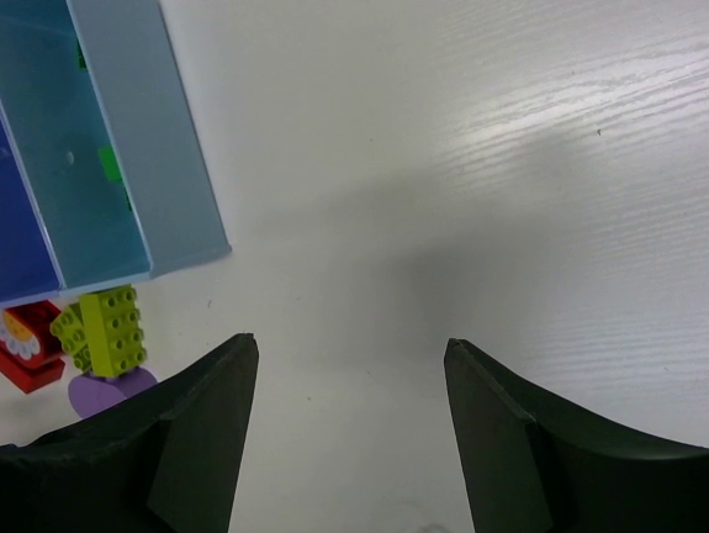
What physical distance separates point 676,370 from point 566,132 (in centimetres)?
13.3

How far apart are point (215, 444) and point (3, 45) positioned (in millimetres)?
295

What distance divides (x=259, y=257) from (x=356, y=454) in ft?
0.484

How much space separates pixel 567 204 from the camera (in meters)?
0.245

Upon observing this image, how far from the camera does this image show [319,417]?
329 mm

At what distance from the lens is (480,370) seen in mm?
111

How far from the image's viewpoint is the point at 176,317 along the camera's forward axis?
35.5 centimetres

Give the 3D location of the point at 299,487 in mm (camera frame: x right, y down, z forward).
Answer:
(-41, 162, 349)

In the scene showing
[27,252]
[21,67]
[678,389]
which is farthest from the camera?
[27,252]

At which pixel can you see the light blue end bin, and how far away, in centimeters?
[164, 137], 28.6 centimeters

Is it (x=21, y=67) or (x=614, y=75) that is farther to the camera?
(x=21, y=67)

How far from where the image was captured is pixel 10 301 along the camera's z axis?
1.000 feet

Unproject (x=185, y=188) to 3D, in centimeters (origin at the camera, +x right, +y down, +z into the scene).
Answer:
(-10.3, -4.7, 29.6)

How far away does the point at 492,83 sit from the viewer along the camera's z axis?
24.6 cm

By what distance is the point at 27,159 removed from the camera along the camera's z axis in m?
0.281

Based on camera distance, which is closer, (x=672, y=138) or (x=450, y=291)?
(x=672, y=138)

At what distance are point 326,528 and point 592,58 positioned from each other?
13.42 inches

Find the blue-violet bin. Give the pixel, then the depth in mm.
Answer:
(3, 185), 338 mm

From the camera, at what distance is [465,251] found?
26.9cm
